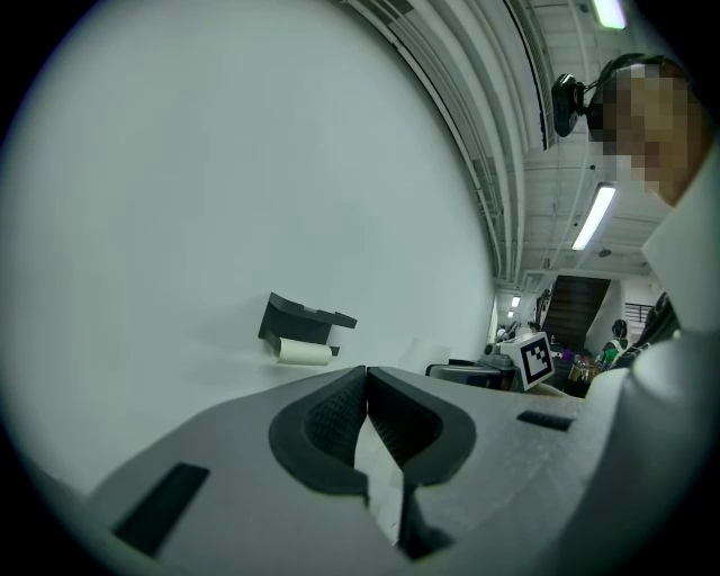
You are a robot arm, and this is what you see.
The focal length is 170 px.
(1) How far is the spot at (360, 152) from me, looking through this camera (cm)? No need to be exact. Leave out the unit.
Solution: 44
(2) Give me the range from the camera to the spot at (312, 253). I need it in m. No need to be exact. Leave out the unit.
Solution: 0.37
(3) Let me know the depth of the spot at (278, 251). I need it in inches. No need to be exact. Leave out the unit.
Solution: 13
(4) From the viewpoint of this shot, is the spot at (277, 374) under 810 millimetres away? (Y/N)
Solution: Y.
